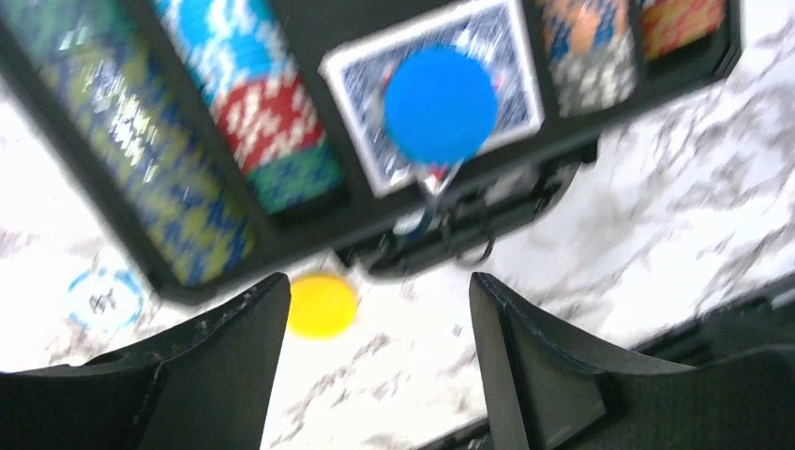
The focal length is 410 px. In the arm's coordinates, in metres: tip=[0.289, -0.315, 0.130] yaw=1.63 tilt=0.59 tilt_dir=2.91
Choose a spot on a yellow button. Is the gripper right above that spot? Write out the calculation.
Yellow button: at (322, 316)
Going straight down, the gripper lands at: (361, 230)
Offset right in the image ≈ -0.024 m
Offset up in the image ≈ -0.076 m
Image right, in the arm's axes = (cos(yaw), sin(yaw)) = (cos(1.63), sin(1.63)) = (-0.059, 0.998)
Image up, in the arm's axes = (-sin(yaw), cos(yaw)) = (-0.998, -0.059)
Move = offset right × image right + offset up × image up = -0.024 × (-0.059, 0.998) + (-0.076) × (-0.998, -0.059) = (0.077, -0.019) m
Goal = tip + move = (0.289, -0.315) + (0.077, -0.019) = (0.366, -0.334) m
Distance to move = √(0.077² + (-0.019)²) = 0.079 m
Lined up (within 0.02 m)? 0.079 ≥ 0.02, so no
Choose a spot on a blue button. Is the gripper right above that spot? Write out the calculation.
Blue button: at (440, 97)
Going straight down, the gripper lands at: (361, 230)
Offset right in the image ≈ 0.031 m
Offset up in the image ≈ 0.064 m
Image right, in the arm's axes = (cos(yaw), sin(yaw)) = (cos(1.63), sin(1.63)) = (-0.059, 0.998)
Image up, in the arm's axes = (-sin(yaw), cos(yaw)) = (-0.998, -0.059)
Move = offset right × image right + offset up × image up = 0.031 × (-0.059, 0.998) + 0.064 × (-0.998, -0.059) = (-0.066, 0.027) m
Goal = tip + move = (0.289, -0.315) + (-0.066, 0.027) = (0.223, -0.288) m
Distance to move = √((-0.066)² + 0.027²) = 0.071 m
Lined up (within 0.02 m)? 0.071 ≥ 0.02, so no
